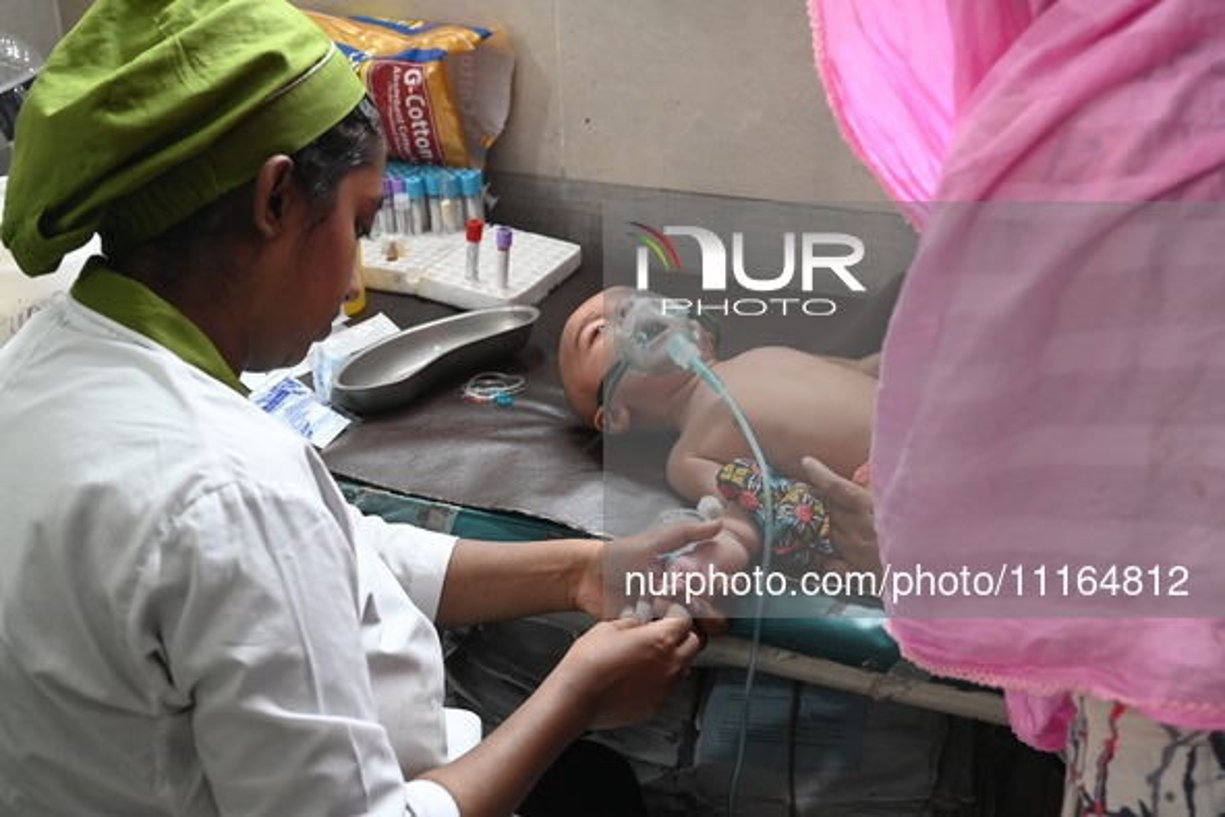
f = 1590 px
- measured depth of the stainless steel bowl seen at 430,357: 1.59 m
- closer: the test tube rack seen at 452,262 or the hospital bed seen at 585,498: The hospital bed
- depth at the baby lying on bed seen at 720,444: 1.35 m
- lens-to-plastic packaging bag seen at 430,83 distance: 1.77 m
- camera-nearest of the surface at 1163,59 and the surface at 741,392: The surface at 1163,59
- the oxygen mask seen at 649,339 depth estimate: 1.39 m
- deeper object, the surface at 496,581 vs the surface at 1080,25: The surface at 496,581
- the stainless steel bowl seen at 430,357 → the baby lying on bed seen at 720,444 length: 0.38 m
